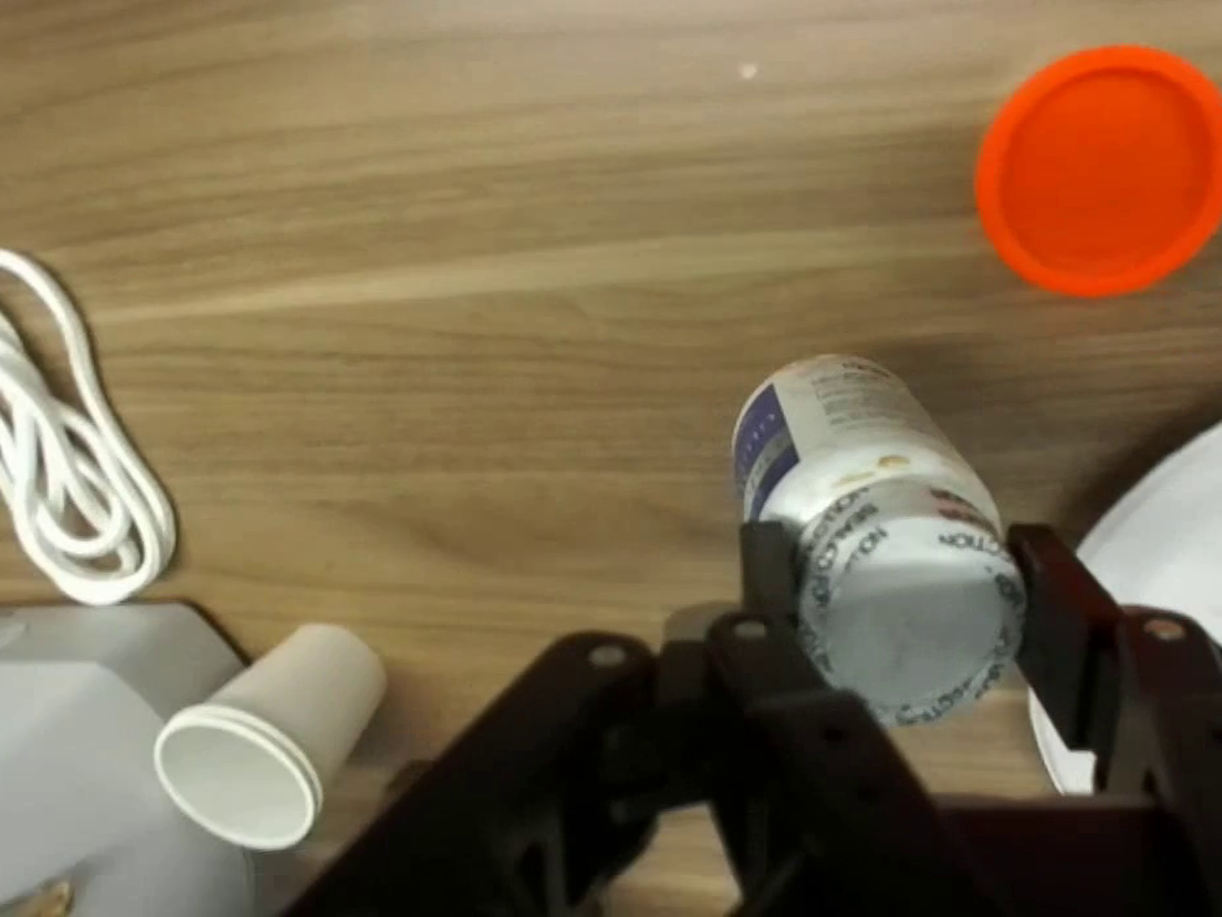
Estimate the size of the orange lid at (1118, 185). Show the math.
Real span: about 5.0 cm
Edges: (1042, 72), (1174, 269)
Span in the image = sqrt((1174 - 1042)^2 + (269 - 72)^2) = 237 px
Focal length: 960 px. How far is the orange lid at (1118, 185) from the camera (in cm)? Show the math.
Depth = focal length * real span / span in the image = 960 * 5.0 / 237 = 20.3 cm
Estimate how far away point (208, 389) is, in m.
0.342
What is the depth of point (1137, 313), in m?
0.261
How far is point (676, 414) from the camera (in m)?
0.305
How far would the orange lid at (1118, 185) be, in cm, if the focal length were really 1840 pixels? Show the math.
Depth = focal length * real span / span in the image = 1840 * 5.0 / 237 = 38.8 cm
